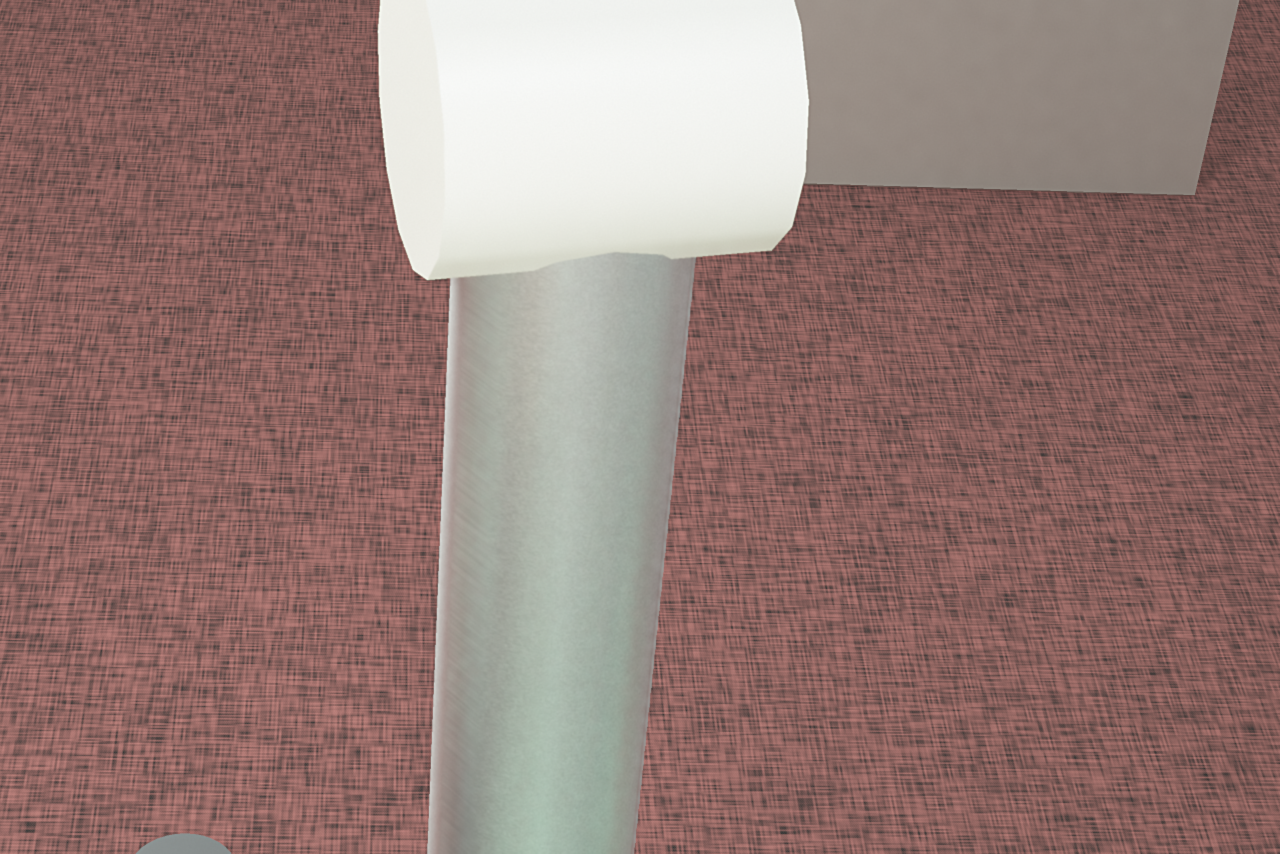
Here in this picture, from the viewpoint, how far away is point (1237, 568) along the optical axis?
237.2 cm

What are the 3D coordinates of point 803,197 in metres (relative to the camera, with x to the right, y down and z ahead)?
(0.169, -0.238, 2.819)

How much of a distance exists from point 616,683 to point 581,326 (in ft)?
0.38

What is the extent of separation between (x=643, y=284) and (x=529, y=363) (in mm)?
34

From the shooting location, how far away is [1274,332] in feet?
8.79

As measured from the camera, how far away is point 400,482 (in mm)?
2381

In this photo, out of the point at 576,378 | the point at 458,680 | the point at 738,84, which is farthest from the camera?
the point at 458,680

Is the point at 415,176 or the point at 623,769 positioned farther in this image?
the point at 623,769

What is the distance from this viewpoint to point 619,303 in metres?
0.63

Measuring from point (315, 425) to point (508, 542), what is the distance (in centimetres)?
178.1

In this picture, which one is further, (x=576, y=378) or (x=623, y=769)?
(x=623, y=769)

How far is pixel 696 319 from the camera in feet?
8.60

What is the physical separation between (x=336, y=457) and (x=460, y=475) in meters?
1.74

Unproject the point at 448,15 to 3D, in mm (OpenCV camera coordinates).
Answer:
(-42, -89, 590)

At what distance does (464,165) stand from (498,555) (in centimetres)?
12.6

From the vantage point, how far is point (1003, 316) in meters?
2.67

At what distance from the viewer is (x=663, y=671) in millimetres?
2207

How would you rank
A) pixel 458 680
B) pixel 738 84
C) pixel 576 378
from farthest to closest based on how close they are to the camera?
pixel 458 680 → pixel 576 378 → pixel 738 84

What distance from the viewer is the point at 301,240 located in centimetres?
268.2

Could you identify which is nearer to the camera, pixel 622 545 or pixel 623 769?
pixel 622 545

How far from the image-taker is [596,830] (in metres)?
0.74

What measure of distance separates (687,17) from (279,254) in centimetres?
209.0

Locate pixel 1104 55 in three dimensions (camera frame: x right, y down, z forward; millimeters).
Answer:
(472, -378, 2767)
